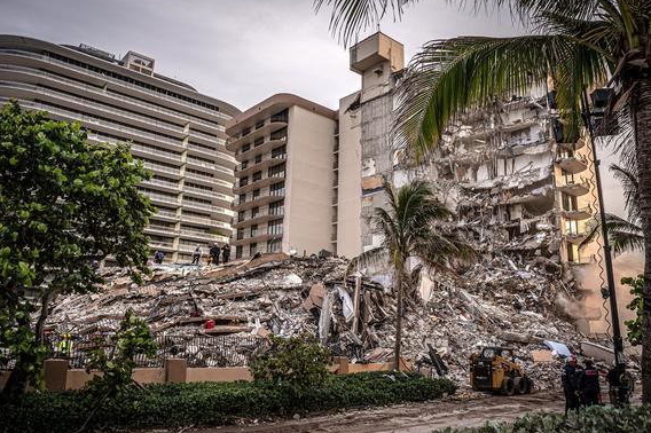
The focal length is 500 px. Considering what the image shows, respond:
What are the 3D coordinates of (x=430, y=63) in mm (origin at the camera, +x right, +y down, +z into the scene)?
(1388, -2026, 6612)

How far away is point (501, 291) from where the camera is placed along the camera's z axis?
3857 centimetres

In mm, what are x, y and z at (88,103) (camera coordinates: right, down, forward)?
(-33559, -16006, 69783)

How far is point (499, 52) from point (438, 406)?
43.5 ft

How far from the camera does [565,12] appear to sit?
21.4 feet

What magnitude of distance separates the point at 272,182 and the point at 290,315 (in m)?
36.1

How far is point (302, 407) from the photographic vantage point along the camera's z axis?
46.4 feet

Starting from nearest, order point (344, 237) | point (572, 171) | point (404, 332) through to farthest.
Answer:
point (404, 332)
point (572, 171)
point (344, 237)

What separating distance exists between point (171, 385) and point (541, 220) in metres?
38.2

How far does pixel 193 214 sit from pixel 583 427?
249 feet

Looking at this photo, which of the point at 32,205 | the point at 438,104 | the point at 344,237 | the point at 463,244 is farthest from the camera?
the point at 344,237

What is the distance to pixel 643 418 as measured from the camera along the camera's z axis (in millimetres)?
4307

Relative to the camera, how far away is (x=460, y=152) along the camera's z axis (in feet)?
161

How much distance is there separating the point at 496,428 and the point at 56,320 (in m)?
26.7

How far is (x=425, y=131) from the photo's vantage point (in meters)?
6.71

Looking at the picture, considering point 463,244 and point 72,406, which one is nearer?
point 72,406

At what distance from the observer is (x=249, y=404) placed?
511 inches

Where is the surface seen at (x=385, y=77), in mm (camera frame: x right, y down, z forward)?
(6541, -15159, 54235)

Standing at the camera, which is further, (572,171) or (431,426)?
(572,171)

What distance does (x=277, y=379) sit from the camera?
46.1ft

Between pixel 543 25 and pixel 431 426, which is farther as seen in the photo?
pixel 431 426

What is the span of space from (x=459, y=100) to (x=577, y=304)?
130 feet

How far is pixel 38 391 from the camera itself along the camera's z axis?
1037cm
